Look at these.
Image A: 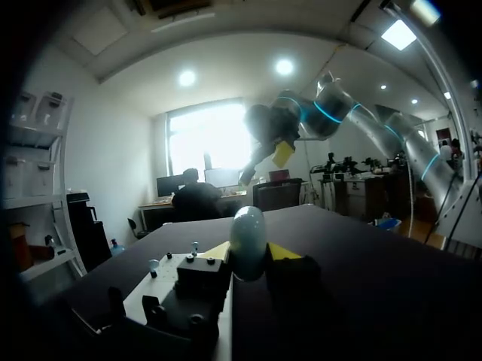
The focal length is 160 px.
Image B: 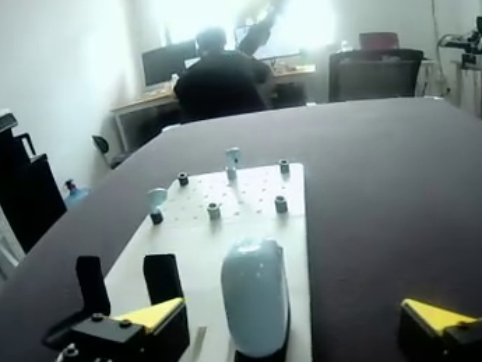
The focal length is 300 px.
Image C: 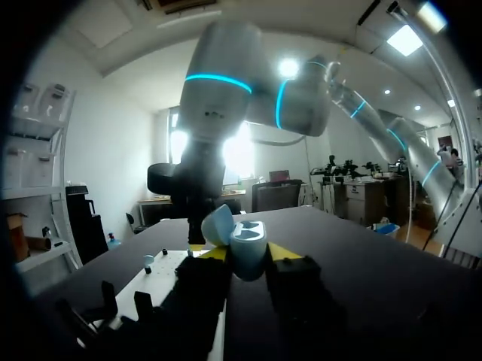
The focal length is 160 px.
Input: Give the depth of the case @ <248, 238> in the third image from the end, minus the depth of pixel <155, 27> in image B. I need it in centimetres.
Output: -249 cm
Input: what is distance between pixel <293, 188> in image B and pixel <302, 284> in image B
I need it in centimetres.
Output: around 13 cm
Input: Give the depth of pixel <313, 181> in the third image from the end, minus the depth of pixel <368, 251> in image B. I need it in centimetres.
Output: 248 cm
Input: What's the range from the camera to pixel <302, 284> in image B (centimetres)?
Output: around 17 cm
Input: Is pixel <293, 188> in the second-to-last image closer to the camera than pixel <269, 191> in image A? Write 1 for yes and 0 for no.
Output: 1
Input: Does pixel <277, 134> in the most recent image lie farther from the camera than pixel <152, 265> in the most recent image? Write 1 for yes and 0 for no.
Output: 1
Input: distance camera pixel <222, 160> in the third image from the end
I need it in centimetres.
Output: around 275 cm
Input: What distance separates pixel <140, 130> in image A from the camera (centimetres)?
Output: around 223 cm
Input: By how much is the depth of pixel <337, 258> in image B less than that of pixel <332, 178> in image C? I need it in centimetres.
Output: 181 cm
